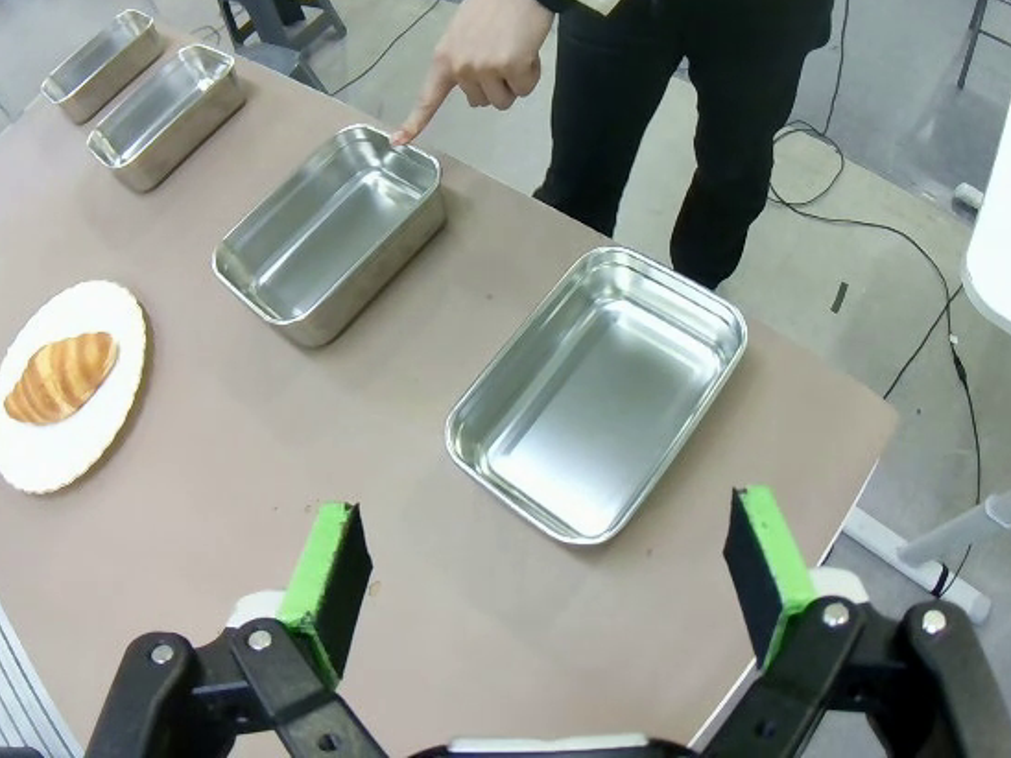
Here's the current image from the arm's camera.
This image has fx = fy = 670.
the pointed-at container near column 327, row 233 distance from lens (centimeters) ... 57.0
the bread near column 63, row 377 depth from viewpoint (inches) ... 19.8
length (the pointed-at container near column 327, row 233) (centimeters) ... 19.1
